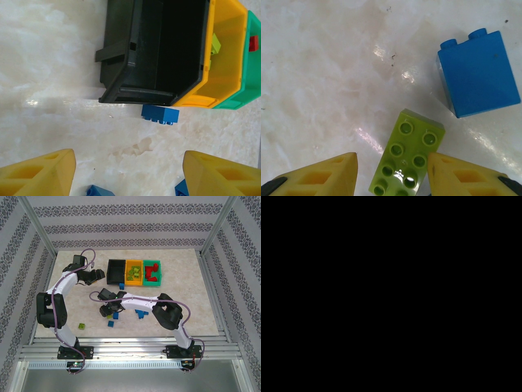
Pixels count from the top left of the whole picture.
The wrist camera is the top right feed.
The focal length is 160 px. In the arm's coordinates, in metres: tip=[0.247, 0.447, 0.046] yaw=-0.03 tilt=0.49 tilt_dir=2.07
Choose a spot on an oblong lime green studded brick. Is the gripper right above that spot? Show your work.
Oblong lime green studded brick: pixel (405, 159)
Spot straight below the gripper: (397, 152)
Offset right in the image ≈ 0.005 m
Offset up in the image ≈ -0.005 m
Image right, in the arm's axes = (cos(yaw), sin(yaw)) = (cos(-0.03), sin(-0.03)) = (1.000, -0.030)
Image up, in the arm's axes = (-sin(yaw), cos(yaw)) = (0.030, 1.000)
Move = offset right * image right + offset up * image up = 0.005 * (1.000, -0.030) + (-0.005) * (0.030, 1.000) = (0.005, -0.005) m
New position = tip + move = (0.247, 0.447) + (0.005, -0.005) = (0.252, 0.442) m
Length of the move = sqrt(0.005^2 + (-0.005)^2) = 0.007 m
Lined up (within 0.02 m)? 0.007 < 0.02, so yes
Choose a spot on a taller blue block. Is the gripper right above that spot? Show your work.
Taller blue block: pixel (477, 73)
Spot straight below the gripper: (397, 152)
Offset right in the image ≈ 0.045 m
Offset up in the image ≈ 0.049 m
Image right, in the arm's axes = (cos(yaw), sin(yaw)) = (cos(-0.03), sin(-0.03)) = (1.000, -0.030)
Image up, in the arm's axes = (-sin(yaw), cos(yaw)) = (0.030, 1.000)
Move = offset right * image right + offset up * image up = 0.045 * (1.000, -0.030) + 0.049 * (0.030, 1.000) = (0.046, 0.048) m
New position = tip + move = (0.247, 0.447) + (0.046, 0.048) = (0.293, 0.495) m
Length of the move = sqrt(0.046^2 + 0.048^2) = 0.066 m
Lined up (within 0.02 m)? 0.066 >= 0.02, so no
